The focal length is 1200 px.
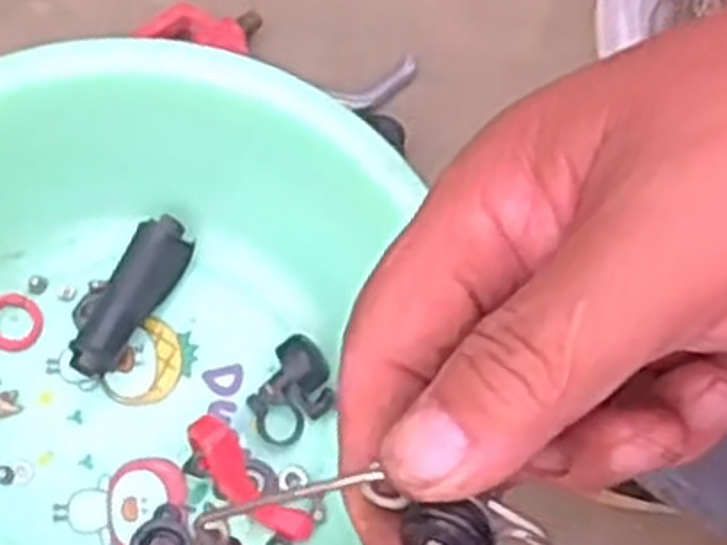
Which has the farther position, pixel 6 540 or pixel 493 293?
pixel 6 540

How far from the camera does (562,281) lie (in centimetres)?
19.5

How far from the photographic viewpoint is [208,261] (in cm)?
70.8

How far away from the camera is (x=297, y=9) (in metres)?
0.78

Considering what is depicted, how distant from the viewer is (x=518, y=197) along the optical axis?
21.6 centimetres

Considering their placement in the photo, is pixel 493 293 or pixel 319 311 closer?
pixel 493 293

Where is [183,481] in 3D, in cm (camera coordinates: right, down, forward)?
(-10.2, 11.9, 66.7)

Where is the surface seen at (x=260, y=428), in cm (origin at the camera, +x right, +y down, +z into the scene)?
(-5.9, 9.0, 68.2)

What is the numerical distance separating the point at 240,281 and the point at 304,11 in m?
0.19

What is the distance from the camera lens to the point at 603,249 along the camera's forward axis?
0.629 feet

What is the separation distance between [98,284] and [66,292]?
0.02m

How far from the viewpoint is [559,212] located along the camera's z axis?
0.698 feet

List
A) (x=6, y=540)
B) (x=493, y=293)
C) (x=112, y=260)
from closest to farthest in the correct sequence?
1. (x=493, y=293)
2. (x=6, y=540)
3. (x=112, y=260)

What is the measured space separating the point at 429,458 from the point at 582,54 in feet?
1.90

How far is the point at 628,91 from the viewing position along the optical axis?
8.05 inches

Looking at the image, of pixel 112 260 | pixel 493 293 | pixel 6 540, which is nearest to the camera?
pixel 493 293

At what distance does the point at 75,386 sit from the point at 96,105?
0.527 feet

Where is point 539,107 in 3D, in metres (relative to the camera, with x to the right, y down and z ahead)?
(0.031, -0.029, 0.218)

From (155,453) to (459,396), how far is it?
1.624 ft

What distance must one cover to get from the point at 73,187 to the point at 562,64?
0.983ft

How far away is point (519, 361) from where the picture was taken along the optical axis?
0.20m

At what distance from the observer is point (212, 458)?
64.9 centimetres

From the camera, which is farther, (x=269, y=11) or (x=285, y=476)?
(x=269, y=11)
